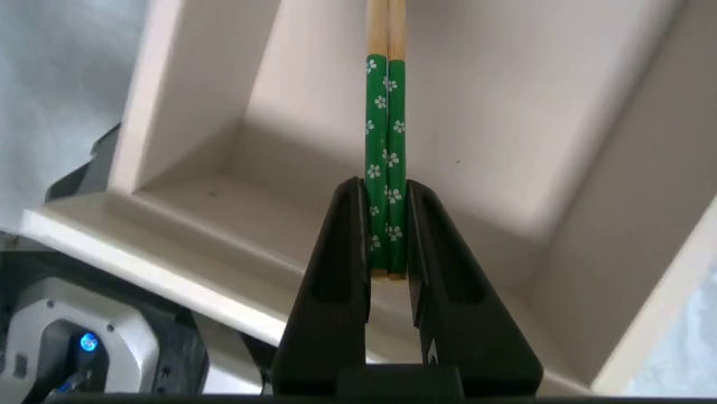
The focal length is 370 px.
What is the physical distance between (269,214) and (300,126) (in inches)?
3.96

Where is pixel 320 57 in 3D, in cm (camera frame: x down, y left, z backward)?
(-14.1, 3.3, -35.3)

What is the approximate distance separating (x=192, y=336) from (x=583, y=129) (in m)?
0.371

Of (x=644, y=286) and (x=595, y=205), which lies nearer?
(x=644, y=286)

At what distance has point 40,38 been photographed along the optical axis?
0.781 meters

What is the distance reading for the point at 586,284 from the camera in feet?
0.897

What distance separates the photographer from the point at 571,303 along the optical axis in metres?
0.282

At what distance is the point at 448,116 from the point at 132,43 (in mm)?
726

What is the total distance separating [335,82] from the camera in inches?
14.01

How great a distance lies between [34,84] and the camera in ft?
2.648

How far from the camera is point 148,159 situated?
0.857 feet

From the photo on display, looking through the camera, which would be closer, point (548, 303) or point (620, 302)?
point (620, 302)

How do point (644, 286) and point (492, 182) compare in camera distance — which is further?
point (492, 182)

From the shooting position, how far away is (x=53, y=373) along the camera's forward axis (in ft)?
0.882

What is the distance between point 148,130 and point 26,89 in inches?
33.28

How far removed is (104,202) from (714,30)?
418mm

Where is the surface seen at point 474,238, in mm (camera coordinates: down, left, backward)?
(34, -119, -369)

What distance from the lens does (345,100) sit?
1.173ft

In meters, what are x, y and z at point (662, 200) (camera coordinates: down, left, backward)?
(-0.003, -0.196, -0.231)

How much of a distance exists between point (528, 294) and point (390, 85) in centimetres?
29.2

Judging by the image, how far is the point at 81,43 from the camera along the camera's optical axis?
0.771 metres
